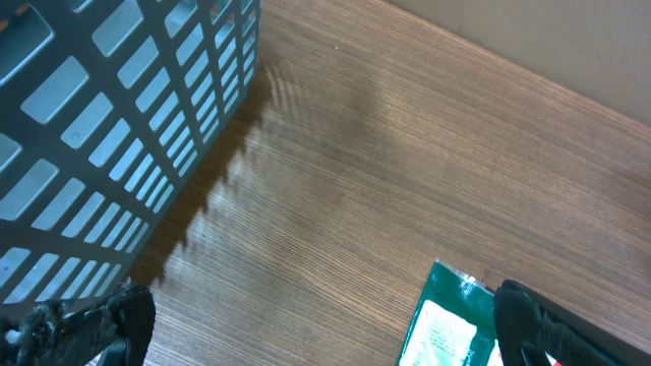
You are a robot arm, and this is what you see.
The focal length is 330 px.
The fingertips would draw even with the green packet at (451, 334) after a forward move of 0.139 m.
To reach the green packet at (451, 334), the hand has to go right.
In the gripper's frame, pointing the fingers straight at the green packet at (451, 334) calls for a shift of 0.115 m right and 0.185 m down.
